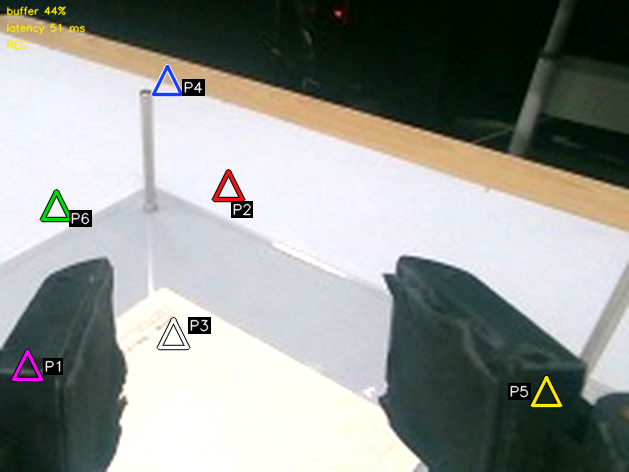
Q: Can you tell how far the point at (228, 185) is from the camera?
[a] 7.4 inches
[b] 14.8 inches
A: b
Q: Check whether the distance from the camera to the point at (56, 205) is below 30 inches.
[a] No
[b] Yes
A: b
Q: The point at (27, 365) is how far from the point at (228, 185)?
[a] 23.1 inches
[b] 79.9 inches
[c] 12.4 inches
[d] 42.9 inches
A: c
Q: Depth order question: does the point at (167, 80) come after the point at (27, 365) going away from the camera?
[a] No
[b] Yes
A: b
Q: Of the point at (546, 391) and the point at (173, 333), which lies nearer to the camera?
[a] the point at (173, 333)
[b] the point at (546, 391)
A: b
